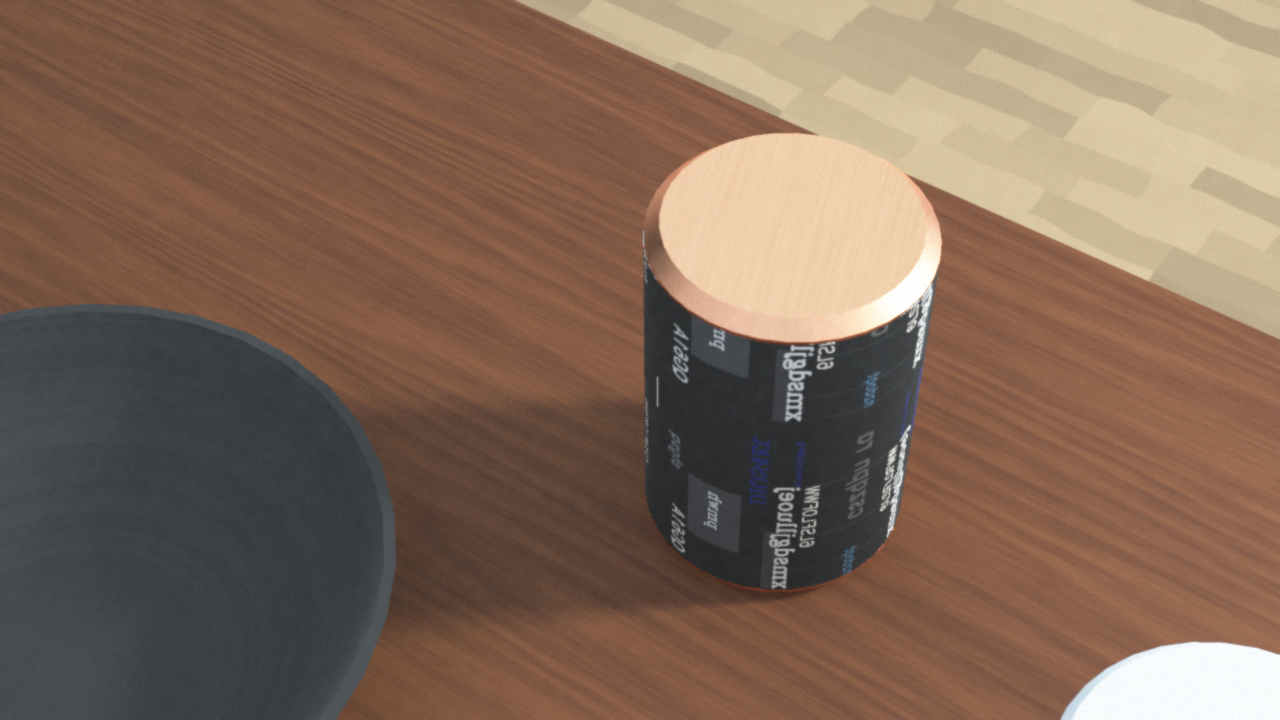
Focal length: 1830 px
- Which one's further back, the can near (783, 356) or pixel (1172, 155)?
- pixel (1172, 155)
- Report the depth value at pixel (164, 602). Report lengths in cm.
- 50.5 cm
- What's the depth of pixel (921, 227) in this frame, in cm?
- 45.0 cm
